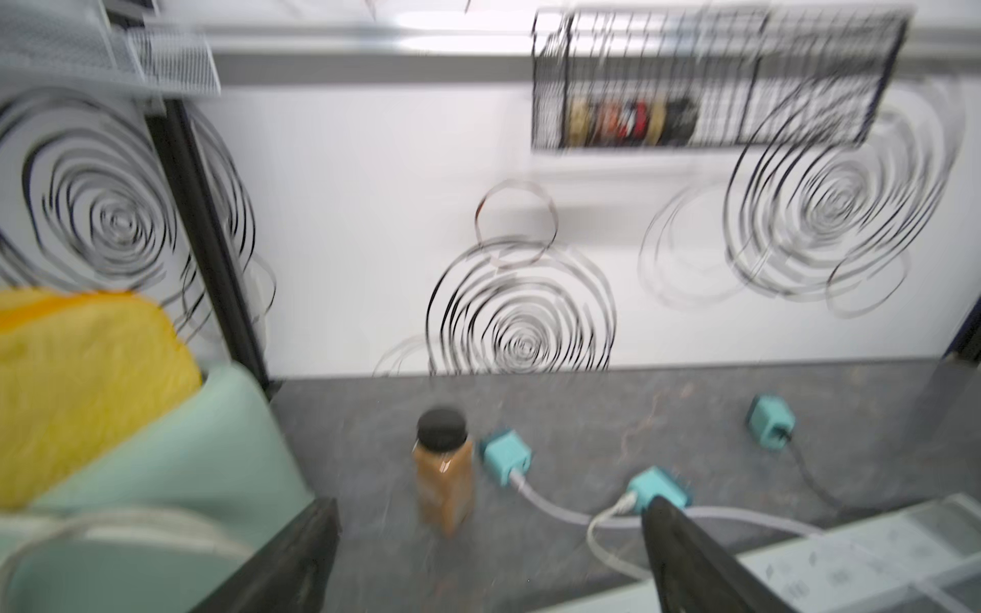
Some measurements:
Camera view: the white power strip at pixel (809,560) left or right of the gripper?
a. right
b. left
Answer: a.
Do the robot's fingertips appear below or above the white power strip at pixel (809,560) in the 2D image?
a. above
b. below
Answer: a.
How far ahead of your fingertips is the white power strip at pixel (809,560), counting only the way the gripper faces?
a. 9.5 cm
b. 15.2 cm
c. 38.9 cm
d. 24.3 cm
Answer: a.
